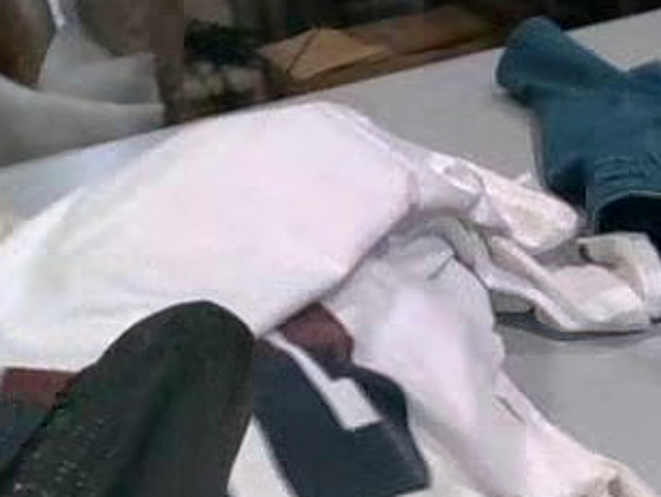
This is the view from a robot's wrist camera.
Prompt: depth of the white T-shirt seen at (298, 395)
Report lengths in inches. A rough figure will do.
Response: I'd say 9 inches.

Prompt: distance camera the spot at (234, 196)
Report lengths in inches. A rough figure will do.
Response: 12 inches.

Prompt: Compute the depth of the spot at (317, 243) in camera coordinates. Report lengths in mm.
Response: Estimated at 291 millimetres.

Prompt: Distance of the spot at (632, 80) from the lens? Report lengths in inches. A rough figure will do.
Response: I'd estimate 23 inches.

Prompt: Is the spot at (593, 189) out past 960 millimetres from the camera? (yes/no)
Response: No

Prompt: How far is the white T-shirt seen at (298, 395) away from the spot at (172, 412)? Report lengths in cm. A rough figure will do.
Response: 15 centimetres

